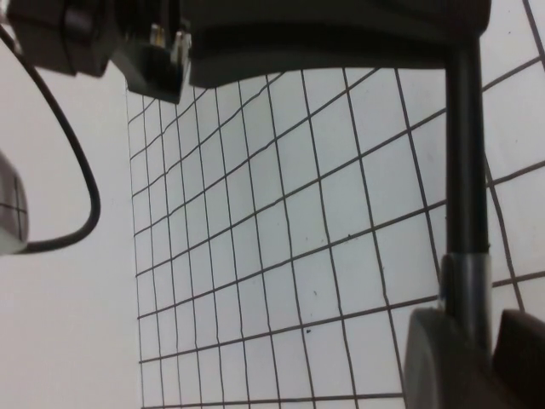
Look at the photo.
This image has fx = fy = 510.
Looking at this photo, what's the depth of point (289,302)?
37.9 cm.
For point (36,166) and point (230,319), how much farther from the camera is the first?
Something like 12.6 cm.
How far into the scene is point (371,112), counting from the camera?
Roughly 32.9 cm.
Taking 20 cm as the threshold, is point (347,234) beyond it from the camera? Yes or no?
yes
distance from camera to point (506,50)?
Depth: 26.0 cm.
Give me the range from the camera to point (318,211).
Depth: 36.2 cm.
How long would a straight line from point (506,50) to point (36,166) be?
Approximately 48.4 cm.
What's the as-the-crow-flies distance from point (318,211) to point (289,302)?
Straight line: 7.2 cm.
